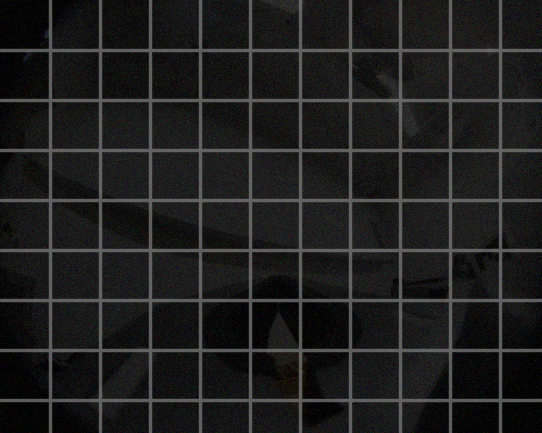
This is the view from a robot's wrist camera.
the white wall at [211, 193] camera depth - 80 cm
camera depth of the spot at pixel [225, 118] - 135 cm
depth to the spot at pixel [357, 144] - 191 cm
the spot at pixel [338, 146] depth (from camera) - 173 cm
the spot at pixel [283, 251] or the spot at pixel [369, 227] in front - the spot at pixel [283, 251]
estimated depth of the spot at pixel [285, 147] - 167 cm
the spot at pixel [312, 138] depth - 172 cm
